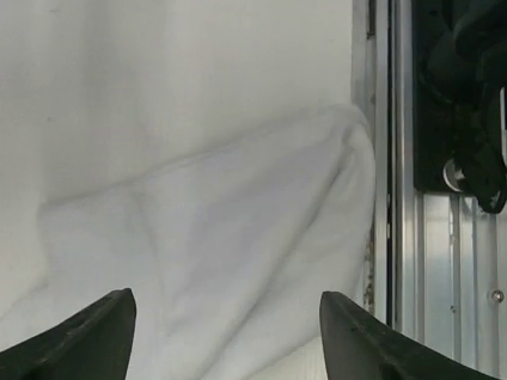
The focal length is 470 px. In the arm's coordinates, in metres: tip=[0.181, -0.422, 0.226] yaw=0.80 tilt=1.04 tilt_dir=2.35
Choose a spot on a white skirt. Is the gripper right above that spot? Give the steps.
White skirt: pixel (206, 277)
Where the gripper would land: (228, 310)
Gap right in the image: about -0.017 m
Gap up in the image: about 0.024 m
Image right, in the arm's axes = (cos(yaw), sin(yaw)) = (cos(0.80), sin(0.80)) = (0.697, 0.717)
Image up, in the arm's axes = (-sin(yaw), cos(yaw)) = (-0.717, 0.697)
Move = gap right * image right + gap up * image up = -0.017 * (0.697, 0.717) + 0.024 * (-0.717, 0.697) = (-0.029, 0.005) m
Goal = tip + move = (0.181, -0.422) + (-0.029, 0.005) = (0.152, -0.417) m
Distance to move = sqrt((-0.029)^2 + 0.005^2) = 0.029 m
Lined up (within 0.02 m)? 0.029 >= 0.02, so no
